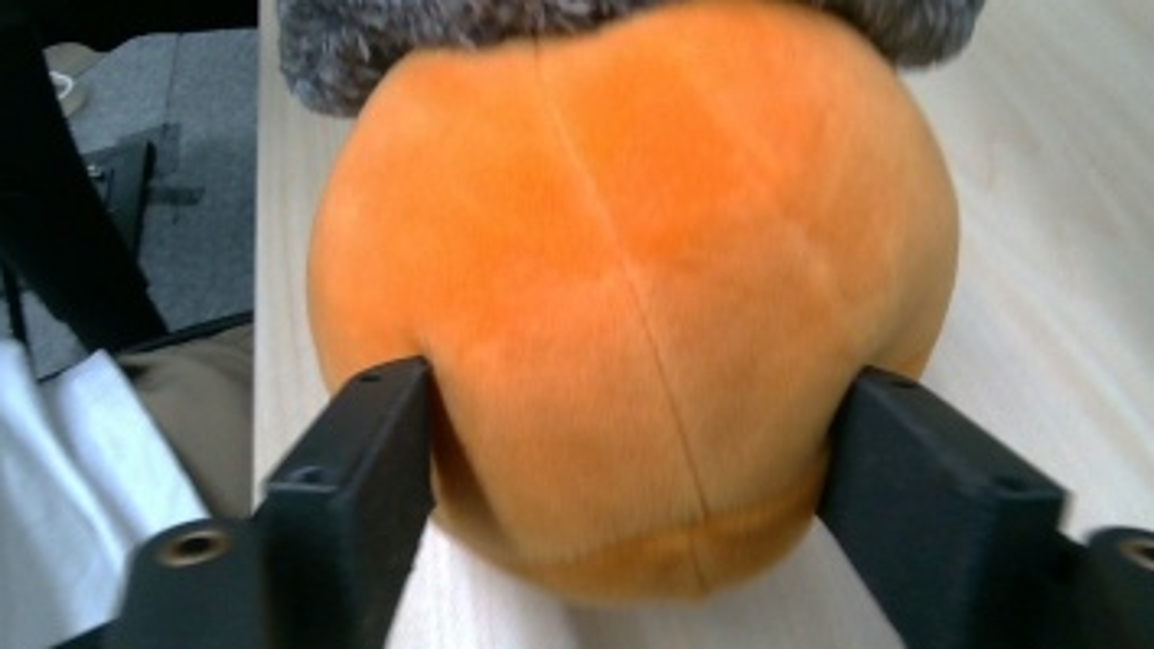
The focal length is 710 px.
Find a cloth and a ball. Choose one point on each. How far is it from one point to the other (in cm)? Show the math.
Cloth: at (519, 4), depth ≈ 9.2 cm
Ball: at (630, 275), depth ≈ 8.5 cm
Offset in the image plane ≈ 3.9 cm
Depth offset = 9.2 − 8.5 = 0.7 cm
Total distance = √(offset in the image plane² + depth offset²) = √(3.9² + 0.7²) = 4.0 cm
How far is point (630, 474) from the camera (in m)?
0.087
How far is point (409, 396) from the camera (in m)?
0.085
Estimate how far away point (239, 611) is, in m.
0.056
